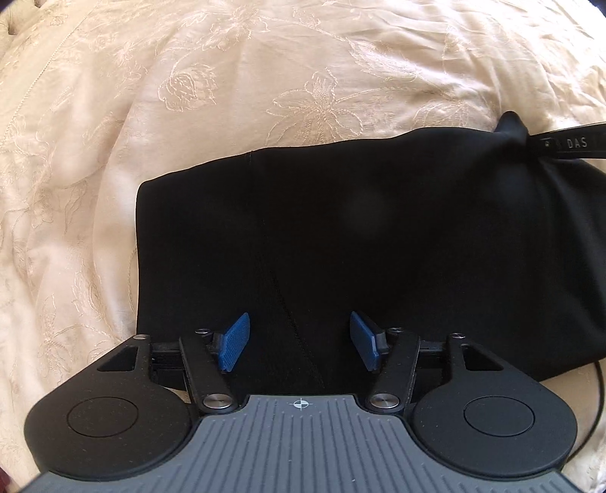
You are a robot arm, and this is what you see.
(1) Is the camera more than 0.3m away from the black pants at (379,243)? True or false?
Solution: false
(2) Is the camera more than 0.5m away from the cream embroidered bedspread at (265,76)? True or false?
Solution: false
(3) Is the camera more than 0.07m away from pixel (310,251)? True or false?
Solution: true
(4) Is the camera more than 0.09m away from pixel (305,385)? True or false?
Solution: true
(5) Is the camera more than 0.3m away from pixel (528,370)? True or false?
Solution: false
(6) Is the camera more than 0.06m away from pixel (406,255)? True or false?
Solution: true
